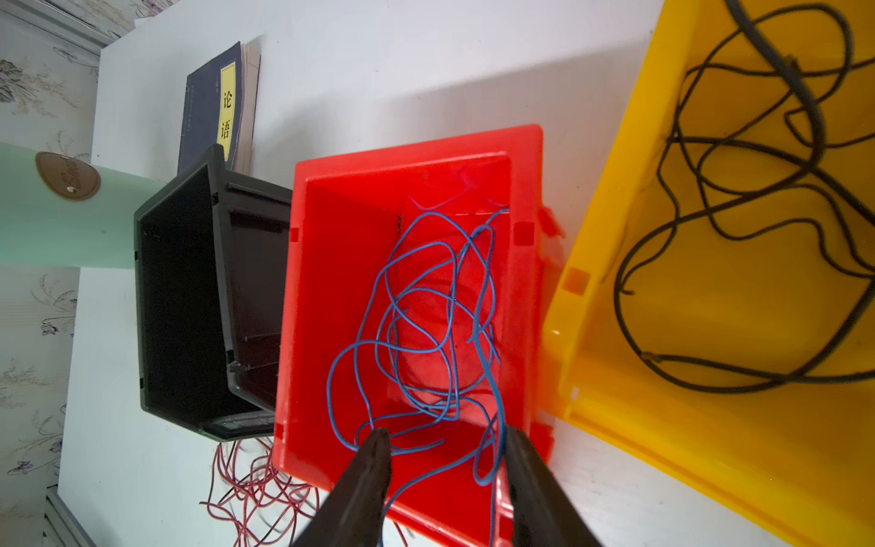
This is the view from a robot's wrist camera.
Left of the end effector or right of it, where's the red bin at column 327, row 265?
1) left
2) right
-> 1
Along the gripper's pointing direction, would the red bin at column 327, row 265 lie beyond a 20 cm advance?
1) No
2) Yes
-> 1
